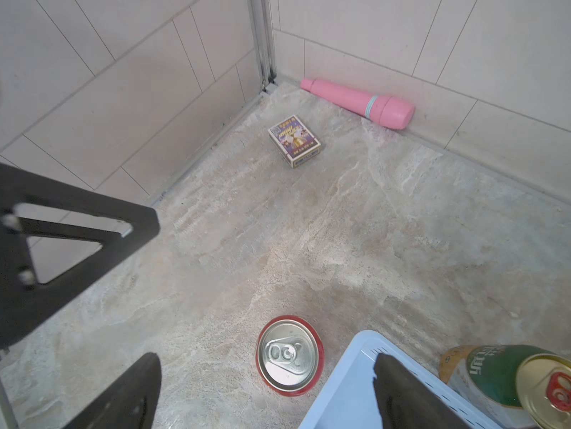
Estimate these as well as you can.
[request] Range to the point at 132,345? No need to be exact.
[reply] 13 in
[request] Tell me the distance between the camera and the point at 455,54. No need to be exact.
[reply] 13 in
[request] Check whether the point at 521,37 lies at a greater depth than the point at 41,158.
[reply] No
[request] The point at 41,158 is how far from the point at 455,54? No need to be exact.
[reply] 23 in
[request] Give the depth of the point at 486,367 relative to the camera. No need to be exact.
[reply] 8 in
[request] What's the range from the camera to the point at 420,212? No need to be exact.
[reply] 15 in
